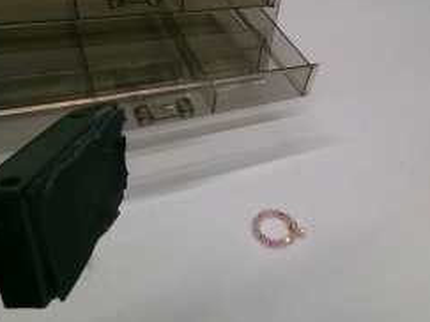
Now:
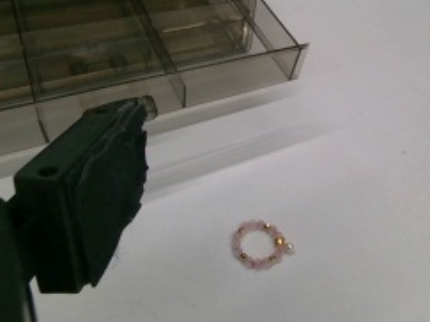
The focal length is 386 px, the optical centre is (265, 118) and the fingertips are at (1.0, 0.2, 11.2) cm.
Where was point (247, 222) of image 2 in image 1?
[266, 210]
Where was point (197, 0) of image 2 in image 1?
[220, 31]
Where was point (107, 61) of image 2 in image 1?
[146, 76]
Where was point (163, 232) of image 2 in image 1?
[192, 215]
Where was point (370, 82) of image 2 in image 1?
[373, 104]
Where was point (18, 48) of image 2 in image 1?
[77, 60]
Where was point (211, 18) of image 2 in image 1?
[234, 44]
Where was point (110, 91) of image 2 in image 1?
[150, 95]
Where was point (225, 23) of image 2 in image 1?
[245, 50]
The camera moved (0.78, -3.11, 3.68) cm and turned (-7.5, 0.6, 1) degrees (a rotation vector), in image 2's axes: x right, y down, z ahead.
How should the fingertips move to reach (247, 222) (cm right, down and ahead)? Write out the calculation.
In image 1: (266, 210)
Lens distortion: small
Corrected for the turn = (266, 210) rotated by (7.5, -0.6, -1) degrees = (263, 158)
Parallax in y = 158 - 222 = -64 px
Pixels from centre = 158 - 118 = 40 px
Depth = (focal length · move down - pixels from centre · move ahead) / parallax = (386 · (-3.11) - 40 · 3.68) / (-64) = (-1200.46 - 147.2) / (-64) = -1347.66 / (-64) = 21.1 cm
Right of the camera = (x - centre x) · depth / focal length = (247 - 265) · 21.1 / 386 = -1.0 cm
Down from the camera = (y - centre y) · depth / focal length = (222 - 118) · 21.1 / 386 = 5.7 cm
Offset = (right, down, depth) - fingertips = (-1.0, 5.7, 21.1) - (1.0, 0.2, 11.2) = (-2.0, 5.5, 9.9) cm
Would the fingertips close on that exact spot? no
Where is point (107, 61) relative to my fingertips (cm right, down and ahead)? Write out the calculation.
In image 1: (146, 76)
Lens distortion: small
Corrected for the turn = (146, 76) rotated by (7.5, -0.6, -1) degrees = (138, 26)
Parallax in y = 26 - 61 = -35 px
Pixels from centre = 26 - 118 = -92 px
Depth = (focal length · move down - pixels from centre · move ahead) / parallax = (386 · (-3.11) - (-92) · 3.68) / (-35) = (-1200.46 - (-338.56)) / (-35) = -861.9 / (-35) = 24.6 cm
Right of the camera = (x - centre x) · depth / focal length = (107 - 265) · 24.6 / 386 = -10.1 cm
Down from the camera = (y - centre y) · depth / focal length = (61 - 118) · 24.6 / 386 = -3.6 cm
Offset = (right, down, depth) - fingertips = (-10.1, -3.6, 24.6) - (1.0, 0.2, 11.2) = (-11.1, -3.8, 13.4) cm
Would the fingertips close on that exact spot? no
